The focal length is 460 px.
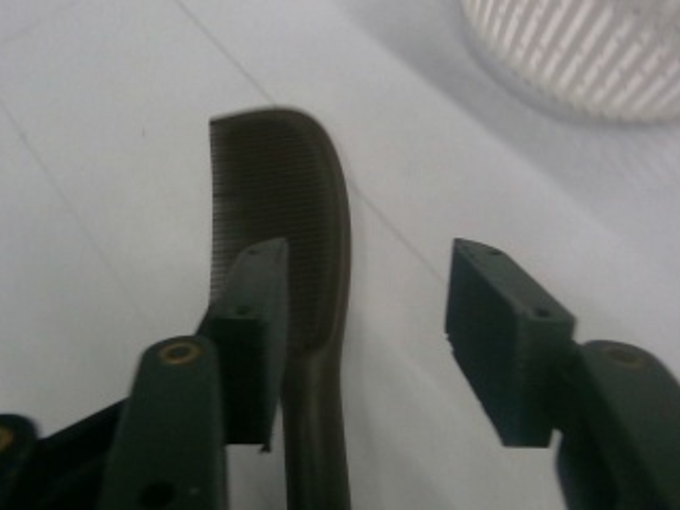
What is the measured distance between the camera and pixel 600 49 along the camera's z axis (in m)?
0.158

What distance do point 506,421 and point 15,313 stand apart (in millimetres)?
172

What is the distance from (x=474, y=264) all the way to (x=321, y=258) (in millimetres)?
84

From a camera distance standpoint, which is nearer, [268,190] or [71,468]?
[71,468]

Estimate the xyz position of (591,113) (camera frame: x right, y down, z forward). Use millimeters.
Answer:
(101, -57, 187)

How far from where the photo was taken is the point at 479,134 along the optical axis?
0.188 metres

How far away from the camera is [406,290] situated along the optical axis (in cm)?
16.7

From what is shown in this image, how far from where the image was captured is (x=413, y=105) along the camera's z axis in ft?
0.635

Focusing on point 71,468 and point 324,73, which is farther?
point 324,73

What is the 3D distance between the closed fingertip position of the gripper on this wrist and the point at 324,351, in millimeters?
51

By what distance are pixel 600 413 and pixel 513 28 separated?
6.33 inches

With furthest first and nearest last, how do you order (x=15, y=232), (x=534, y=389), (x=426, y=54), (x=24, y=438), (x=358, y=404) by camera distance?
1. (x=426, y=54)
2. (x=15, y=232)
3. (x=358, y=404)
4. (x=534, y=389)
5. (x=24, y=438)

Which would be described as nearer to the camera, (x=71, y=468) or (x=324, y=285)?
(x=71, y=468)

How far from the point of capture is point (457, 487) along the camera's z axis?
145 millimetres

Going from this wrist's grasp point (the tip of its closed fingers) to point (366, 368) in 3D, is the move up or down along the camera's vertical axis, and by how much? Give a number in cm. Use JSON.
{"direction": "down", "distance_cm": 3.2}

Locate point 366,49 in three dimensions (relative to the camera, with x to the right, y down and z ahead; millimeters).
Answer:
(12, -91, 204)

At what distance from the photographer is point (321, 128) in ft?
0.618

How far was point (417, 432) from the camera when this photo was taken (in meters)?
0.151

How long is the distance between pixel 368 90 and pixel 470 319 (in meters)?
0.134

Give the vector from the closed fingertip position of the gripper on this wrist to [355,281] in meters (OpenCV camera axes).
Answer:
(0.000, 0.003, 0.056)

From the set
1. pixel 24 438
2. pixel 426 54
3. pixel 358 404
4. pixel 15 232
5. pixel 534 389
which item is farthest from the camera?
pixel 426 54

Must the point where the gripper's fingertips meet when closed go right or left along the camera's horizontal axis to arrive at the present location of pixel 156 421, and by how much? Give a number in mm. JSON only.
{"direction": "left", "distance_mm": 28}

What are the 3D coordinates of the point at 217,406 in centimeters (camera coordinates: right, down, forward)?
(-1.6, 2.0, 6.0)

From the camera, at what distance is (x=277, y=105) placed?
195mm

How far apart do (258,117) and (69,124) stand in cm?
8.2

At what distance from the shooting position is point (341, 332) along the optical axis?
0.527ft

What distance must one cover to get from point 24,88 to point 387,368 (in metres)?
0.198
